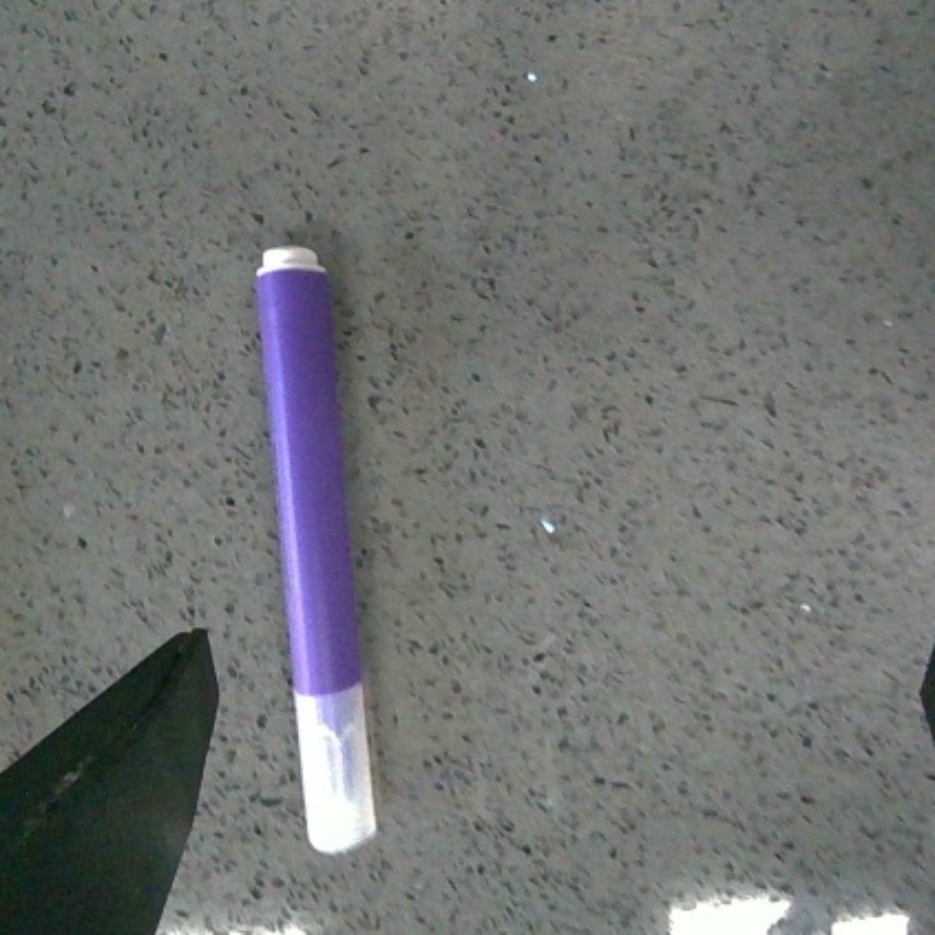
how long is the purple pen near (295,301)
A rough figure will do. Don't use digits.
thirteen centimetres

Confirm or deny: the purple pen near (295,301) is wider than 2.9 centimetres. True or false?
false

